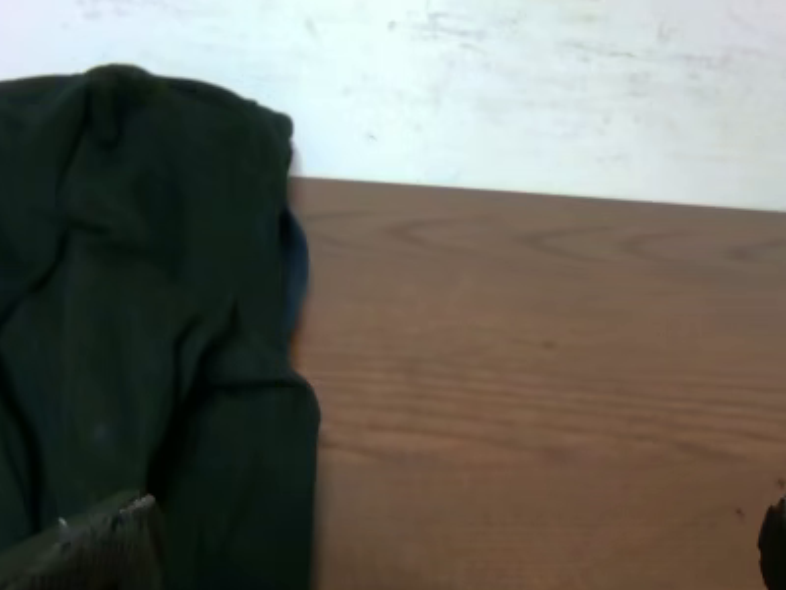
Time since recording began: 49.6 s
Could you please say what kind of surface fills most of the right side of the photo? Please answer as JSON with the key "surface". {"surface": "brown wood-grain surface"}
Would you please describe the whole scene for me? A piece of dark, wrinkled fabric lies on the left, over a brown surface with a wood-grain pattern. Across the top is a white area with greyish scuffs or marks. Dark shapes, probably parts of the gripper, show at the lower left and right edges.
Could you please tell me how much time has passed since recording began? 49.6 seconds have passed since recording began.
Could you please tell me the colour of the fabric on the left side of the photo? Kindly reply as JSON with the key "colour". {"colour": "very dark green, almost black"}
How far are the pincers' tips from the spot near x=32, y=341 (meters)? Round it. 0.26m
